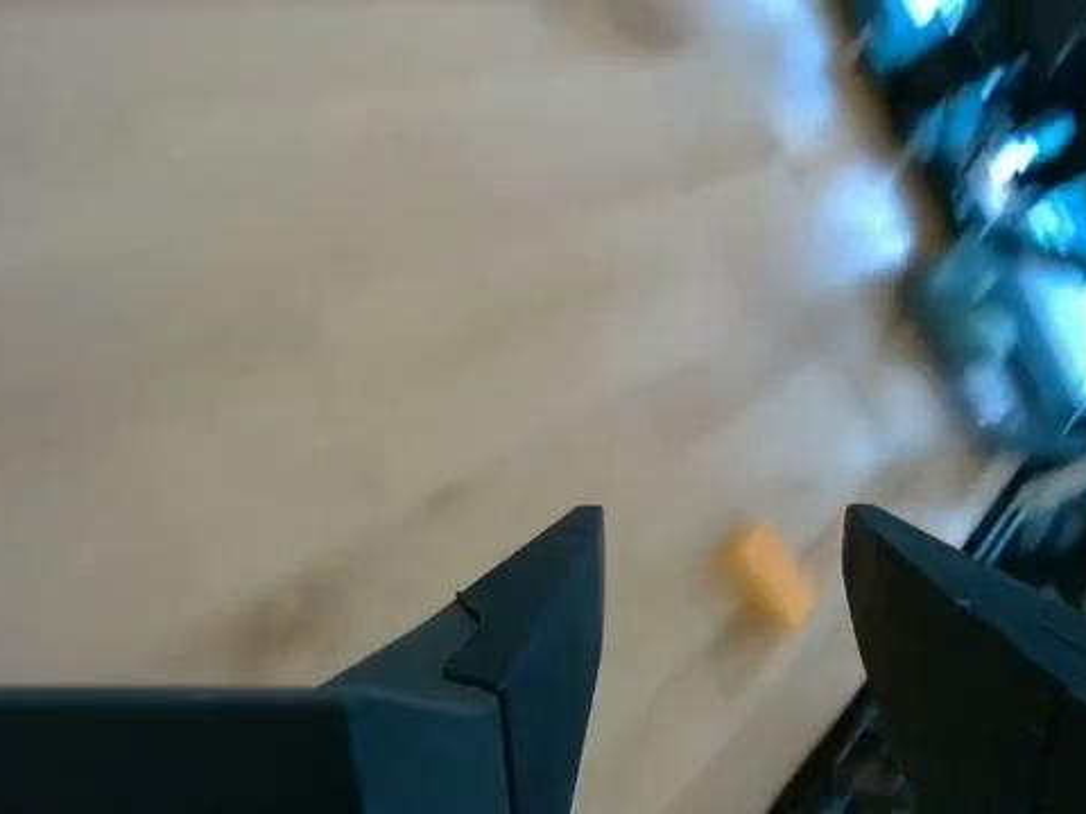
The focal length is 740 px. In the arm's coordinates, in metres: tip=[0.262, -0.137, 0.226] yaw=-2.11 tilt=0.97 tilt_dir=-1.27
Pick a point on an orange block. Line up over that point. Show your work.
Orange block: pixel (768, 573)
Where the gripper would land: (233, 609)
Offset right in the picture ≈ 0.285 m
Offset up in the picture ≈ 0.032 m
Picture right, in the arm's axes = (cos(yaw), sin(yaw)) = (cos(-2.11), sin(-2.11)) = (-0.513, -0.858)
Picture up, in the arm's axes = (-sin(yaw), cos(yaw)) = (0.858, -0.513)
Move = offset right · picture right + offset up · picture up = 0.285 · (-0.513, -0.858) + 0.032 · (0.858, -0.513) = (-0.119, -0.261) m
Target = tip + move = (0.262, -0.137) + (-0.119, -0.261) = (0.143, -0.398) m
Length of the move = √((-0.119)² + (-0.261)²) = 0.287 m
Already lined up (within 0.02 m)? 0.287 ≥ 0.02, so no
